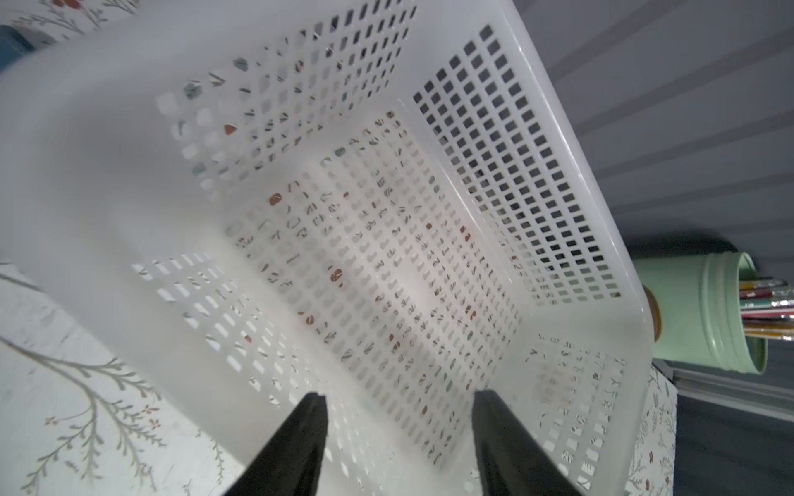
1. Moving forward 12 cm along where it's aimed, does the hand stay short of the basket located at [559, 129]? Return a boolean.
True
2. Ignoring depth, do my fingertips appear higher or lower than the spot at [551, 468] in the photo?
Higher
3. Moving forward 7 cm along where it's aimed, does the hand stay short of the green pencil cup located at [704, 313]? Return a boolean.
True
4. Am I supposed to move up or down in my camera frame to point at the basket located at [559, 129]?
up
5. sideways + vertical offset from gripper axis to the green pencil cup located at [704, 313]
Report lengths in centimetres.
right by 26.9; down by 7.0
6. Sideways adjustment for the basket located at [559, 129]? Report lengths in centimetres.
right by 11.8
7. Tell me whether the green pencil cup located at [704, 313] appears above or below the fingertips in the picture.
Above
